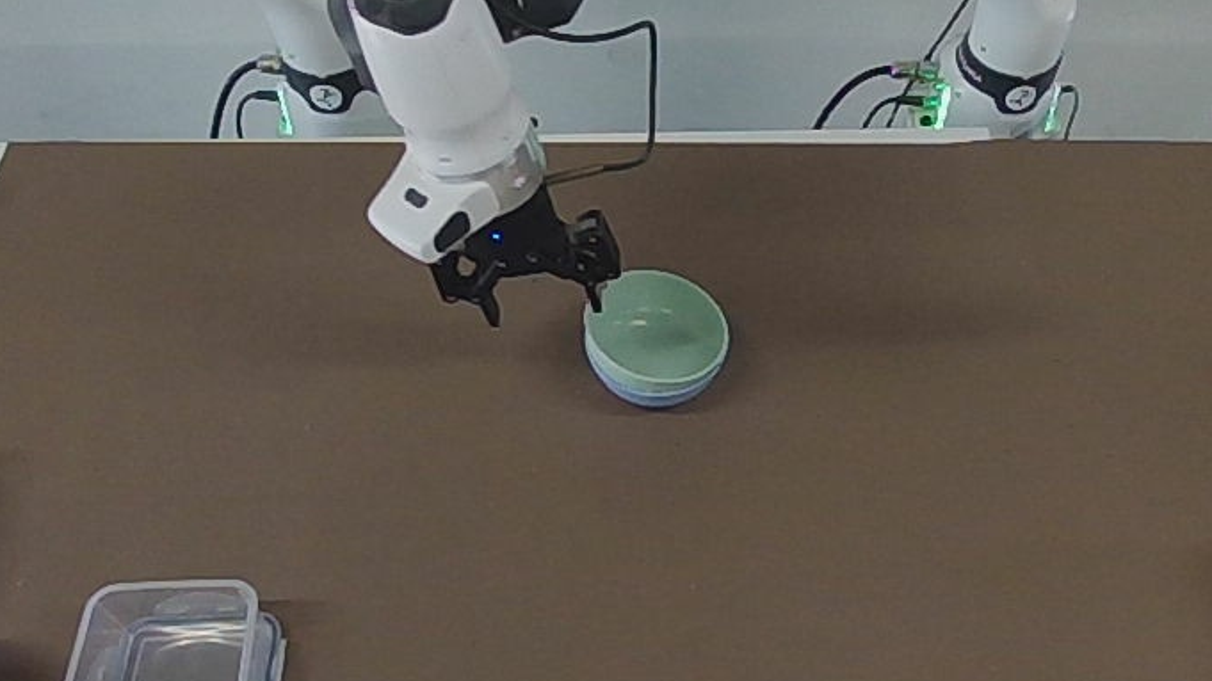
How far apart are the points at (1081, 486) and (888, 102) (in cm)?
65.2
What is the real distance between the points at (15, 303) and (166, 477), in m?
0.284
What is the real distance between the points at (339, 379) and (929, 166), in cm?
68.5
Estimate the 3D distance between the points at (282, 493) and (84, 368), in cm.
25.2
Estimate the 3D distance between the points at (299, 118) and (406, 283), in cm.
36.0
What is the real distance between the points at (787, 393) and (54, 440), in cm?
68.3
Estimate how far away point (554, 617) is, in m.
0.917
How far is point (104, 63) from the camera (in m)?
1.885
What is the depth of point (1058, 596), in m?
0.938
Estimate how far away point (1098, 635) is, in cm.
91.8
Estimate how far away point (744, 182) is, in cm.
121.6
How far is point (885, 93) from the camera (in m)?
1.456
